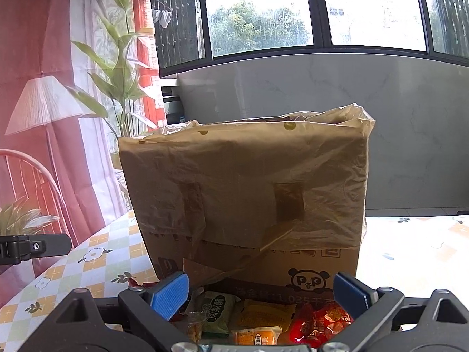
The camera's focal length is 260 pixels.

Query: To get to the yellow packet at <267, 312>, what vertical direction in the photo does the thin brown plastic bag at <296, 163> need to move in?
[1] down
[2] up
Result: 1
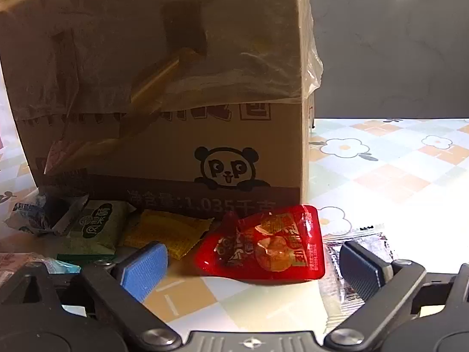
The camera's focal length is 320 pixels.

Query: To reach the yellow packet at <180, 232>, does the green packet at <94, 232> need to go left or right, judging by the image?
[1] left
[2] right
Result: 2
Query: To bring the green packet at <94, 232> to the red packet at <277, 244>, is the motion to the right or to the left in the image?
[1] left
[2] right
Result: 2
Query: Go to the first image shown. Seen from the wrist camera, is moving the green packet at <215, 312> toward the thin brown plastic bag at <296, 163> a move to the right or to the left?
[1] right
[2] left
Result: 1
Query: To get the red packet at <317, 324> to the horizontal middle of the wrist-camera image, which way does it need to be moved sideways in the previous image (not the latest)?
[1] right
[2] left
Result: 2
